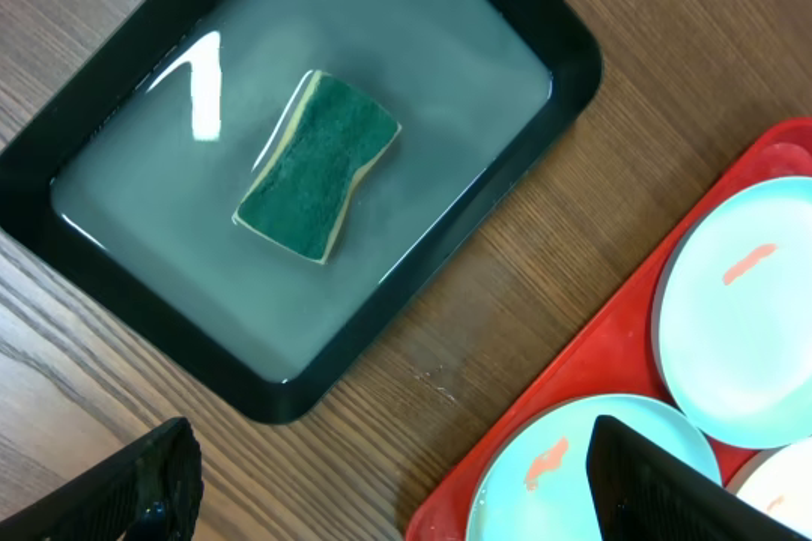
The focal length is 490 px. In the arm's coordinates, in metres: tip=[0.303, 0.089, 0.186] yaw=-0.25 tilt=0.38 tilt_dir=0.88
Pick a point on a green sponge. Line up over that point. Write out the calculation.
Green sponge: at (342, 129)
Going straight down, the gripper lands at: (336, 291)
Offset right in the image ~ 0.002 m
Offset up in the image ~ 0.087 m
Image right, in the arm's axes = (cos(yaw), sin(yaw)) = (cos(-0.25), sin(-0.25)) = (0.969, -0.247)
Image up, in the arm's axes = (-sin(yaw), cos(yaw)) = (0.247, 0.969)
Move = offset right * image right + offset up * image up = 0.002 * (0.969, -0.247) + 0.087 * (0.247, 0.969) = (0.023, 0.084) m
Goal = tip + move = (0.303, 0.089) + (0.023, 0.084) = (0.326, 0.173) m
Length of the move = sqrt(0.023**2 + 0.084**2) = 0.087 m
Lined up before the move (within 0.02 m)? 0.087 >= 0.02, so no
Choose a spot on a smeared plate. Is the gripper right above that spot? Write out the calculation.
Smeared plate: at (763, 337)
Going straight down, the gripper lands at: (336, 291)
Offset right in the image ~ 0.300 m
Offset up in the image ~ -0.039 m
Image right, in the arm's axes = (cos(yaw), sin(yaw)) = (cos(-0.25), sin(-0.25)) = (0.969, -0.247)
Image up, in the arm's axes = (-sin(yaw), cos(yaw)) = (0.247, 0.969)
Move = offset right * image right + offset up * image up = 0.300 * (0.969, -0.247) + (-0.039) * (0.247, 0.969) = (0.281, -0.112) m
Goal = tip + move = (0.303, 0.089) + (0.281, -0.112) = (0.584, -0.023) m
Length of the move = sqrt(0.281**2 + (-0.112)**2) = 0.302 m
Lined up (within 0.02 m)? 0.302 >= 0.02, so no
